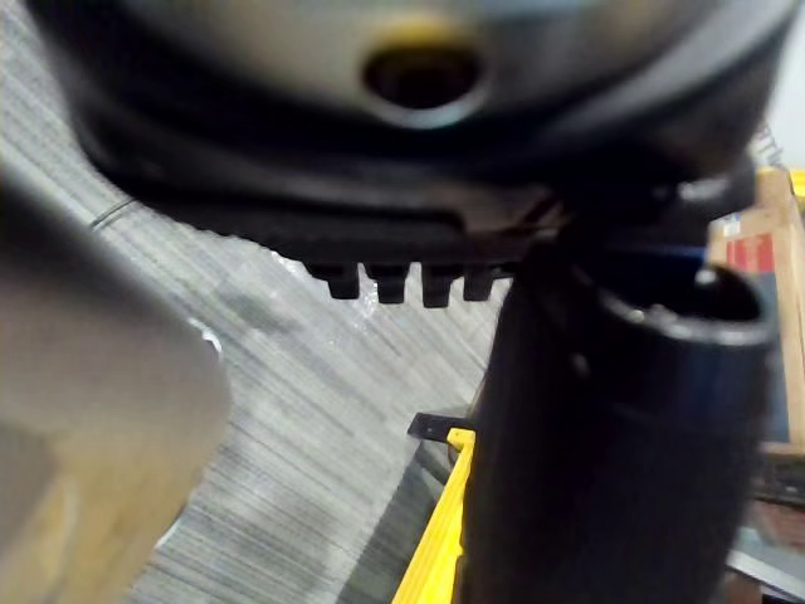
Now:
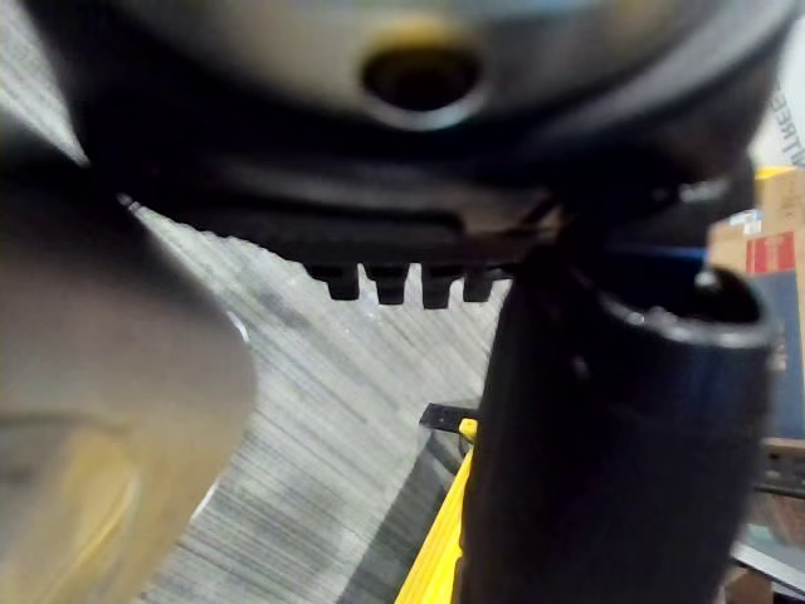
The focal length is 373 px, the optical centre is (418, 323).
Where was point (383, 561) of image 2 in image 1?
[372, 576]
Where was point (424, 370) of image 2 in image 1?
[411, 380]
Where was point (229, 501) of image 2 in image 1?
[211, 522]
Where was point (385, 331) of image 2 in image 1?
[371, 341]
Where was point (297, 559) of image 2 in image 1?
[283, 579]
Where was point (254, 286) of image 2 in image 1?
[233, 300]
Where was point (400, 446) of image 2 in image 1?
[388, 457]
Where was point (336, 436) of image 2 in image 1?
[321, 450]
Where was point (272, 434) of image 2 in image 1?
[254, 451]
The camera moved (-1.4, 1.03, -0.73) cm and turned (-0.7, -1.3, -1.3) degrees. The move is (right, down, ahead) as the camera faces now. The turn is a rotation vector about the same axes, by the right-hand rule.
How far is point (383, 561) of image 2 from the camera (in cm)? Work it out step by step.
Same point in image 1: (372, 576)
Lens distortion: small
With the camera's turn undone = (372, 576) rotated by (0.7, 1.3, 1.3) degrees = (375, 568)
Disparity in x = 375 - 383 = -8 px, too small to triangulate
Estimated depth: about 78.9 cm
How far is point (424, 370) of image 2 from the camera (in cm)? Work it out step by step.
Same point in image 1: (411, 380)
Lens distortion: small
With the camera's turn undone = (411, 380) rotated by (0.7, 1.3, 1.3) degrees = (418, 375)
Disparity in x = 418 - 424 = -6 px, too small to triangulate
Estimated depth: about 90.2 cm
